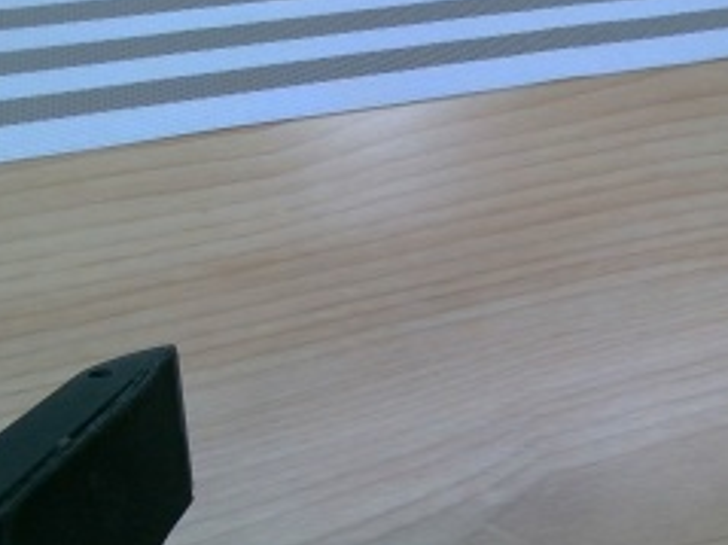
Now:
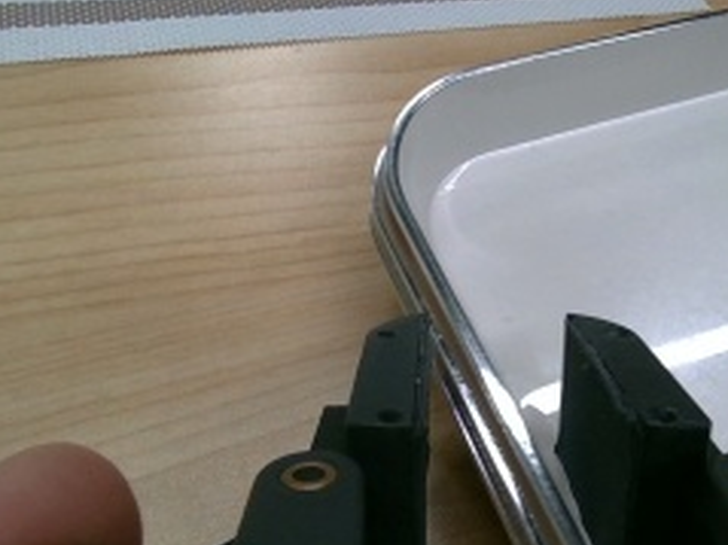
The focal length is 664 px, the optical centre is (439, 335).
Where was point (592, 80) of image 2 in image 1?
out of view
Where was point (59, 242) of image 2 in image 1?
out of view
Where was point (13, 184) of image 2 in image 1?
[674, 167]
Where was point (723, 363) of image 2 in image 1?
out of view
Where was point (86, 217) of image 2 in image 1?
out of view
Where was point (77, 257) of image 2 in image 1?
out of view
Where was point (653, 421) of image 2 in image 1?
on the gripper
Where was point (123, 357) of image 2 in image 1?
out of view
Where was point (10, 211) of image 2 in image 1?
[685, 187]
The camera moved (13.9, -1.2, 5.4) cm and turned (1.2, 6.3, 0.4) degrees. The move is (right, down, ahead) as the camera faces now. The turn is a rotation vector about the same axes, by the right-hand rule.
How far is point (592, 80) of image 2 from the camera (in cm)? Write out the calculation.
Same point in image 1: out of view, so can't triangulate
Depth by eye ≈ 16.0 cm
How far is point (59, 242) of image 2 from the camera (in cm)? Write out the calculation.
Same point in image 1: out of view, so can't triangulate
Depth by eye ≈ 13.7 cm
